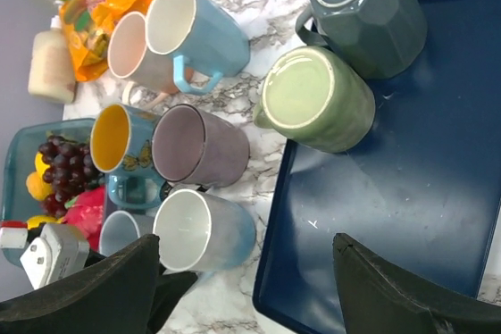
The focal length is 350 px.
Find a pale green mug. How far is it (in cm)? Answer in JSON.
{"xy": [315, 102], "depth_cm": 29.5}
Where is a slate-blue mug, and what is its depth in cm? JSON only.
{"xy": [190, 30], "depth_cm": 35.8}
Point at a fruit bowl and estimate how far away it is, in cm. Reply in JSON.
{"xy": [20, 206], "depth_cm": 68.8}
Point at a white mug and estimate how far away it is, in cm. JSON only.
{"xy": [123, 229], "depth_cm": 46.5}
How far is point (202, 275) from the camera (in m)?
0.475
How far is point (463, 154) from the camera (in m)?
0.307
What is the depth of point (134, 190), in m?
0.526
